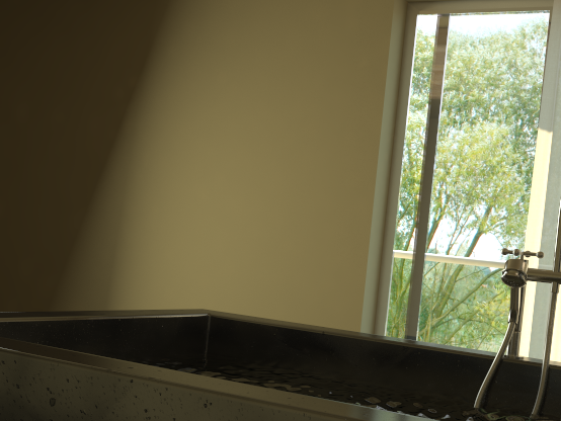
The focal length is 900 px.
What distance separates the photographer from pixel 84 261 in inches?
224

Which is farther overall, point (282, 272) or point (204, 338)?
point (282, 272)

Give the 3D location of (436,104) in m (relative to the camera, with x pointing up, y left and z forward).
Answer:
(0.56, -0.82, 4.70)

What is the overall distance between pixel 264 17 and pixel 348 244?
1.40 metres

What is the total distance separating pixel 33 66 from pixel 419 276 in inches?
118

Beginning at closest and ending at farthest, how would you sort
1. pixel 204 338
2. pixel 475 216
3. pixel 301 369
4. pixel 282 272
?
pixel 301 369 < pixel 204 338 < pixel 475 216 < pixel 282 272

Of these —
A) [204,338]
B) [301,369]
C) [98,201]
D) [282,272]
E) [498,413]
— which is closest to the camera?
[498,413]

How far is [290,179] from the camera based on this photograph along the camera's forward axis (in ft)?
16.2

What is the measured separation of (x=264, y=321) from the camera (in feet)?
7.66

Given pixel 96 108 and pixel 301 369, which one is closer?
pixel 301 369

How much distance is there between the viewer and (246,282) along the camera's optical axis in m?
5.04

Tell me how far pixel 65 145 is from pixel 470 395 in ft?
14.2

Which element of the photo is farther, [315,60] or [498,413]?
[315,60]

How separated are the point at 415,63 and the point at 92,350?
3159mm

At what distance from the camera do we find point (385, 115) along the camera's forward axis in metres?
4.70

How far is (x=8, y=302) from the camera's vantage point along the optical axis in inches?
237

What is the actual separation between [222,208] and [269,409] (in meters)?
4.04

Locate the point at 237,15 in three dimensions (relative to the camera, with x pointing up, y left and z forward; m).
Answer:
(1.11, 0.24, 5.23)

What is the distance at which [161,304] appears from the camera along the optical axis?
5345 millimetres

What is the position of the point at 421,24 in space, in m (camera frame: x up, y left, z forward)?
(0.99, -0.75, 4.79)

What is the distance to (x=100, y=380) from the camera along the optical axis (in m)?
1.31

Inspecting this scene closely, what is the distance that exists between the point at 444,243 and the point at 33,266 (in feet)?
9.06

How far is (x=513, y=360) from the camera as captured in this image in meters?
1.96
